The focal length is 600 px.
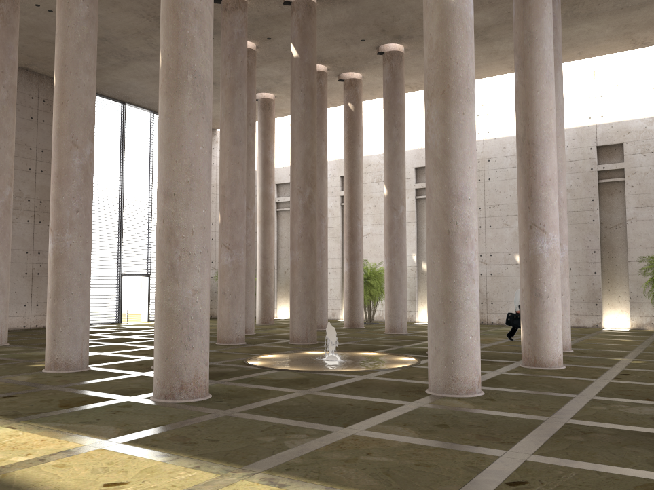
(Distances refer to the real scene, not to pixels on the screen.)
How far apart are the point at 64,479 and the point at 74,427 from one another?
202cm

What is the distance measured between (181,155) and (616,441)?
6.64m

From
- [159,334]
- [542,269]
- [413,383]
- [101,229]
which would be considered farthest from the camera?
[101,229]

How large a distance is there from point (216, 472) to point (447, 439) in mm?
2528

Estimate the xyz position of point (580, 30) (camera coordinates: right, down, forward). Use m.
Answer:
(8.78, -7.43, 20.85)

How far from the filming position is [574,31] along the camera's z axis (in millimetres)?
20960

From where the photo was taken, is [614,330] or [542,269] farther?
[614,330]

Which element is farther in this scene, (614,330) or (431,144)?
(614,330)

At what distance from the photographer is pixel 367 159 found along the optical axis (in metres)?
30.2

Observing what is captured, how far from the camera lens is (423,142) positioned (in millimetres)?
28602

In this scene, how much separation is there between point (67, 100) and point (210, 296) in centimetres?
2175

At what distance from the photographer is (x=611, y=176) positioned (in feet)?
79.8

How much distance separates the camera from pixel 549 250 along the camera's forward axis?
1218cm

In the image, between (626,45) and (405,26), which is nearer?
(405,26)

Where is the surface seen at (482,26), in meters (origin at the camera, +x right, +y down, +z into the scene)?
(5.30, -7.44, 20.54)

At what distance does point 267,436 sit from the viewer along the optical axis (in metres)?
6.58

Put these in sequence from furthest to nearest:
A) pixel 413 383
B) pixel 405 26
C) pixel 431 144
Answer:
pixel 405 26
pixel 413 383
pixel 431 144

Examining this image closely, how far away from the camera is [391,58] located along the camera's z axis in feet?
72.3

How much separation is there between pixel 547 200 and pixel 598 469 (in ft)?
25.5

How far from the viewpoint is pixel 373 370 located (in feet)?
38.4

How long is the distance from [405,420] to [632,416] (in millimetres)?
2893

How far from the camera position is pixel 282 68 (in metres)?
24.3

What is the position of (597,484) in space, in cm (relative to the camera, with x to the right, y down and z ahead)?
(222, 197, 496)
